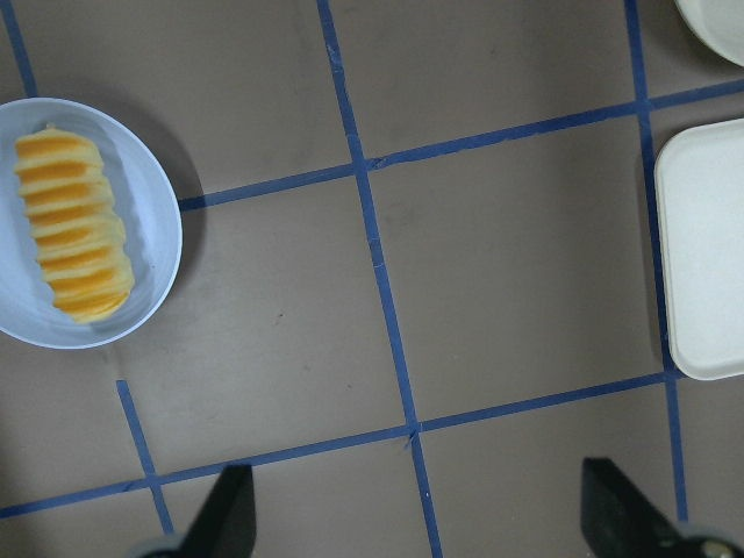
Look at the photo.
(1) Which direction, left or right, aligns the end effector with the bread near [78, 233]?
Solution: Going by the photo, left.
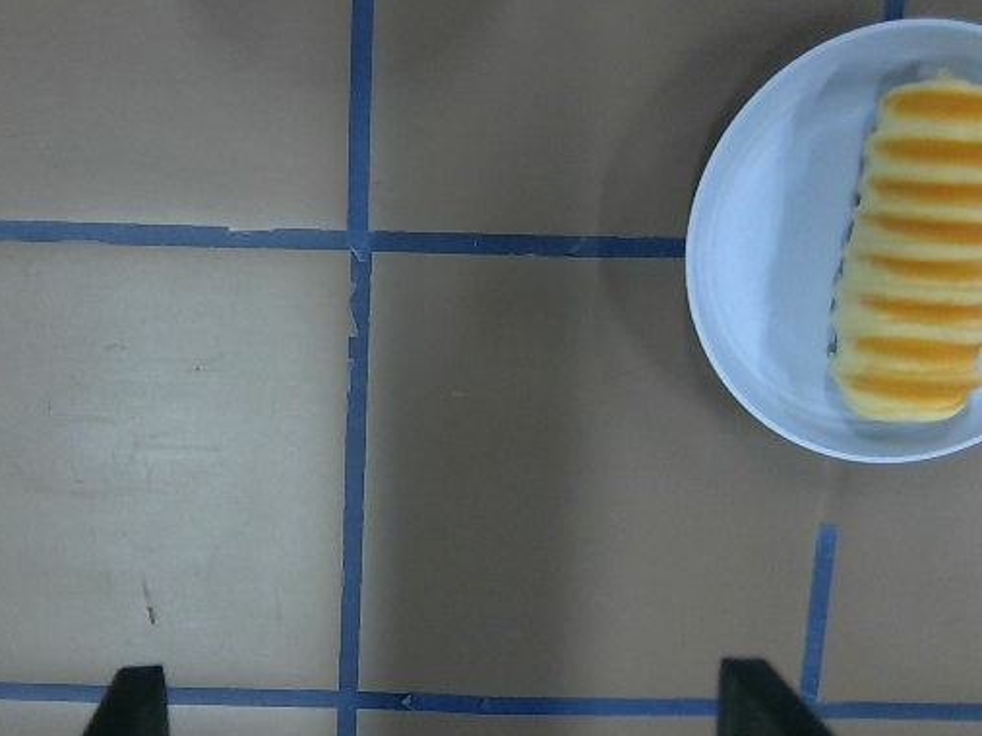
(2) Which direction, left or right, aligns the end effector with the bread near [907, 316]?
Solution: Going by the photo, right.
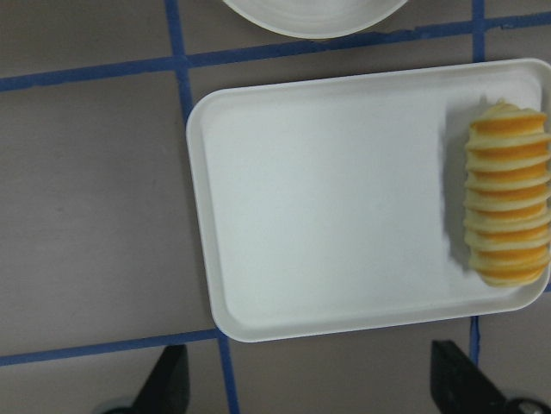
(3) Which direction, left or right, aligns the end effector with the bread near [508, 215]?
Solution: Going by the photo, right.
